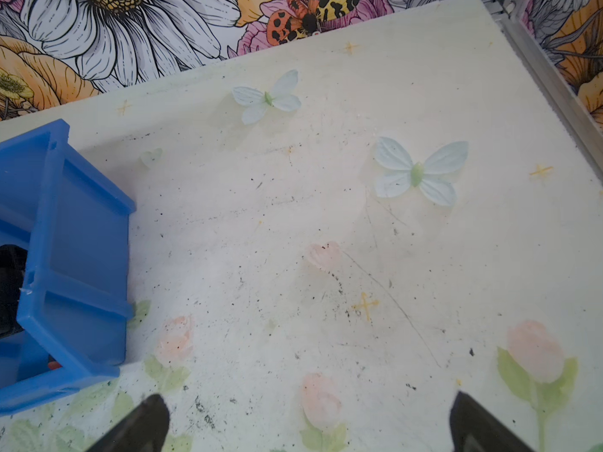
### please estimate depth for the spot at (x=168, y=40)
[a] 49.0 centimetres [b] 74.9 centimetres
a

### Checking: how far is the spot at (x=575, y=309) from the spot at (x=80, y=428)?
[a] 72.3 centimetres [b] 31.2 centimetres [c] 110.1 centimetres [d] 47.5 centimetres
d

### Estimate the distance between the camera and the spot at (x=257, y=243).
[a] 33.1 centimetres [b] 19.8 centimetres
a

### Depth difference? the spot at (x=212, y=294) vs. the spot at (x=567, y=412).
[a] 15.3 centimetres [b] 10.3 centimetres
b

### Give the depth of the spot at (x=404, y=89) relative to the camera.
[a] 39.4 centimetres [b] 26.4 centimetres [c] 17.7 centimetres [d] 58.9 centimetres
a

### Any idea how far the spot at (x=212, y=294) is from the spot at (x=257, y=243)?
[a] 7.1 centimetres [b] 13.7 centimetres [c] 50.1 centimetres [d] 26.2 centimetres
a

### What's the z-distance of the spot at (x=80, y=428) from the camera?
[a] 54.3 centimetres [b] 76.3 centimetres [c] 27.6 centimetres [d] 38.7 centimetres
c

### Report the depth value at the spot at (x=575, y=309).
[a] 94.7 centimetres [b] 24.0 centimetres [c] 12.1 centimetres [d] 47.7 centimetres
b

